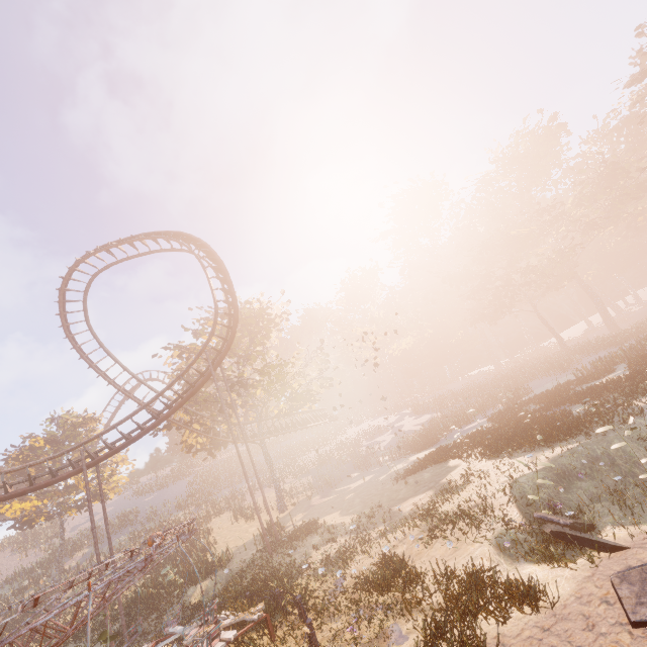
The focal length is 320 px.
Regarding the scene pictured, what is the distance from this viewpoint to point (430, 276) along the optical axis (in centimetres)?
6191

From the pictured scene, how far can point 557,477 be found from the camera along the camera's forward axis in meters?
10.5

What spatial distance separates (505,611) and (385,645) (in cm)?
270

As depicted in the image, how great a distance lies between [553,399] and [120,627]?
93.9 feet

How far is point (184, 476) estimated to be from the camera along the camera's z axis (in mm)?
62812

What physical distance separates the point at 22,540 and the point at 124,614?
47681 mm

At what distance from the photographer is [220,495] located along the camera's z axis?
4212 cm

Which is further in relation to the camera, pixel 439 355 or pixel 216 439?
pixel 439 355

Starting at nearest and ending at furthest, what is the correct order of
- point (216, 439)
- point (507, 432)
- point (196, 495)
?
1. point (507, 432)
2. point (216, 439)
3. point (196, 495)

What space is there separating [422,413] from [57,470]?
39578 millimetres

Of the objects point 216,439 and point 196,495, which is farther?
point 196,495

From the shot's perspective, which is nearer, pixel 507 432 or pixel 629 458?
pixel 629 458

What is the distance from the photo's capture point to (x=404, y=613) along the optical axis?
7.89 metres

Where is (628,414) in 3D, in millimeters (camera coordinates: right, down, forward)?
(10894, 3270, 11562)

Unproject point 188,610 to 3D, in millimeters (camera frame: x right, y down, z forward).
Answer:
(-6910, 14673, 16562)

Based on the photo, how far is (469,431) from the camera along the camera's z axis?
26.8 m

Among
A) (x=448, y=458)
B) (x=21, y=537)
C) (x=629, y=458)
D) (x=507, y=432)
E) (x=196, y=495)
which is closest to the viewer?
(x=629, y=458)

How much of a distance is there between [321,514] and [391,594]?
46.6ft

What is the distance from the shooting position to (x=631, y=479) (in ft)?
30.3

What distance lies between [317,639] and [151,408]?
21.4 metres

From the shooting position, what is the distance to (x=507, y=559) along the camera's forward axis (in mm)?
8461

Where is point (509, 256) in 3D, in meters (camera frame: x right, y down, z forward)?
(31.18, -11.30, 54.38)

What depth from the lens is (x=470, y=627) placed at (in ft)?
21.6
